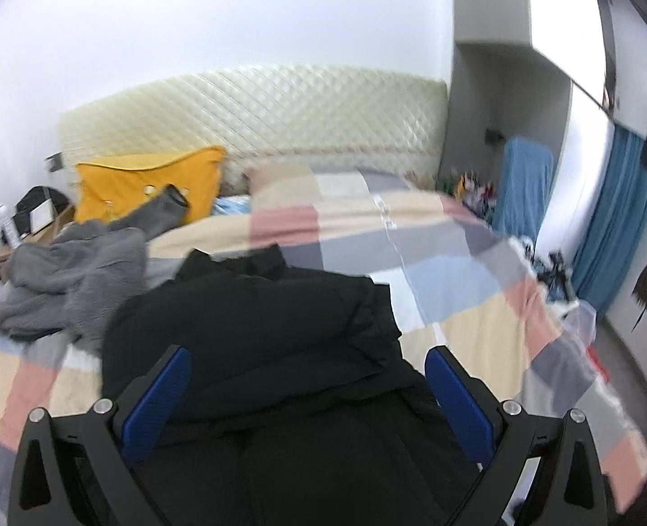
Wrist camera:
Looking at pixel (467, 425) and pixel (352, 92), the one further back is pixel (352, 92).
The direct distance between pixel (431, 166) and pixel (157, 127) works out to 118.1 cm.
Between pixel (157, 127) and pixel (111, 309), the greater distance from the camera belongs to pixel (157, 127).
From the camera's viewpoint, the farther of pixel (431, 166) and pixel (287, 151) is pixel (431, 166).
The real-world distance between pixel (287, 151) and pixel (121, 387) is approximately 95.6 cm.
Relative to the camera, pixel (121, 387) sits at a depth of 25.3 cm.
